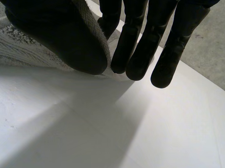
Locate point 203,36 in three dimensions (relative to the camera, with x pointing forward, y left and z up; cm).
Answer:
(54.1, -33.5, 17.4)

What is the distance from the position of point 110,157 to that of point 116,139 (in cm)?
2.3

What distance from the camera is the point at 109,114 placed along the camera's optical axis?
186 mm

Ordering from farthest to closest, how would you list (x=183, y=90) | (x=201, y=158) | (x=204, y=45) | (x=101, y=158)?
(x=204, y=45)
(x=183, y=90)
(x=201, y=158)
(x=101, y=158)

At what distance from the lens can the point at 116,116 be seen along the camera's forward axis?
0.19m

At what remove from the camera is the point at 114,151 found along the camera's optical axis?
0.15 metres

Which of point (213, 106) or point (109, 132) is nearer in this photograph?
point (109, 132)

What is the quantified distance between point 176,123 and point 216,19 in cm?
46.9

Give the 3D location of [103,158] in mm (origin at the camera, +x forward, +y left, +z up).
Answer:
(142, 8, -71)

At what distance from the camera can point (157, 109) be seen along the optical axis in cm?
24.2

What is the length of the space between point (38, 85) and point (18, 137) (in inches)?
2.34

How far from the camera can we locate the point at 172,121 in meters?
0.24

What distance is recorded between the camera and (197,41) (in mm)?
556

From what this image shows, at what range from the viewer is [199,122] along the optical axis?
10.88 inches

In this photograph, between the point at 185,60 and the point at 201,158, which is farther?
the point at 185,60

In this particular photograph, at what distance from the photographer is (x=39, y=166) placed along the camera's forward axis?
11.5 cm

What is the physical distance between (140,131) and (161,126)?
0.04 m
